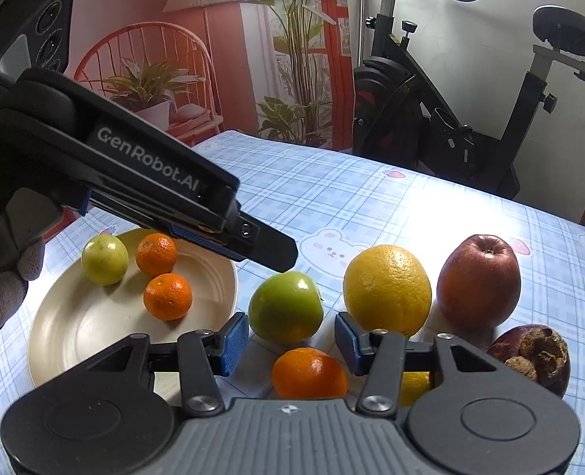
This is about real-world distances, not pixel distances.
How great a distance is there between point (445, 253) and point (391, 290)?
0.368ft

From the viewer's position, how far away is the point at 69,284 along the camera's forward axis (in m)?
0.204

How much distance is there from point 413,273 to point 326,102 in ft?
2.994

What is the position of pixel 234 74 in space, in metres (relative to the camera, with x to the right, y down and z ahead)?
(-0.157, -0.455, 0.737)

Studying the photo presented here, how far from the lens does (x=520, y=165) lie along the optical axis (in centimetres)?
72.2

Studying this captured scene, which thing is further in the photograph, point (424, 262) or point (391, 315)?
point (424, 262)

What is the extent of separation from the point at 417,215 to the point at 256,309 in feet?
0.625

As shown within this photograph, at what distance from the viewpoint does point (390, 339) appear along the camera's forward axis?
87 millimetres

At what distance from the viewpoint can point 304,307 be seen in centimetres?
15.6

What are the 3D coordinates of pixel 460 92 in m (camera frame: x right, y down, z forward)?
(0.656, -0.564, 0.933)

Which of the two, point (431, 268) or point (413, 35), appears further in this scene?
point (413, 35)

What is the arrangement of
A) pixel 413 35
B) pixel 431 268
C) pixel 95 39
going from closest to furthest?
pixel 431 268 < pixel 95 39 < pixel 413 35

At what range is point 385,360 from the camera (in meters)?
0.074

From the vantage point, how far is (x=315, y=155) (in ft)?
1.311

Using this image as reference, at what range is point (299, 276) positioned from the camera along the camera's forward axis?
166 mm

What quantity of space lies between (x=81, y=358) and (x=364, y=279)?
0.203m

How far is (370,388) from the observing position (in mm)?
62

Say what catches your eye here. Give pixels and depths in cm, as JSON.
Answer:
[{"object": "green apple", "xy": [286, 307], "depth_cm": 15.4}, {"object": "plate", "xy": [66, 341], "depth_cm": 17.4}]
